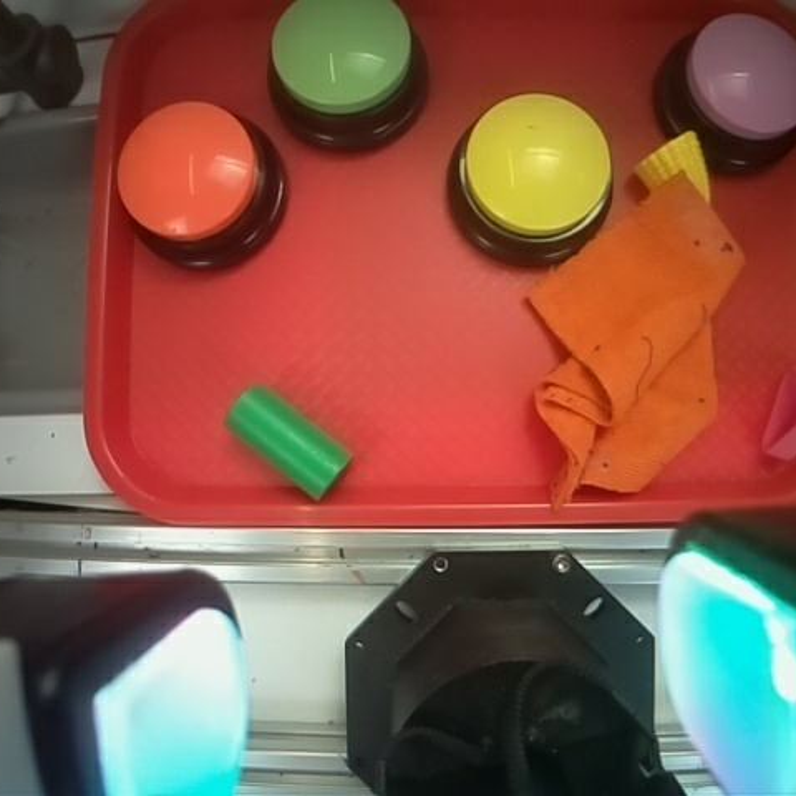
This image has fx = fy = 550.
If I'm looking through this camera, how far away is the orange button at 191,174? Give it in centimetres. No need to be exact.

25 centimetres.

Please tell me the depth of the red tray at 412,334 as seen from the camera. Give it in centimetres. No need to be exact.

29 centimetres.

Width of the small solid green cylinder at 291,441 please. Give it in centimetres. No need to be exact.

3 centimetres.

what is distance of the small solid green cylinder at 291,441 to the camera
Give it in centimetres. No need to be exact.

26 centimetres.

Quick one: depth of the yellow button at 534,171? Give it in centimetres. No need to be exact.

25 centimetres.

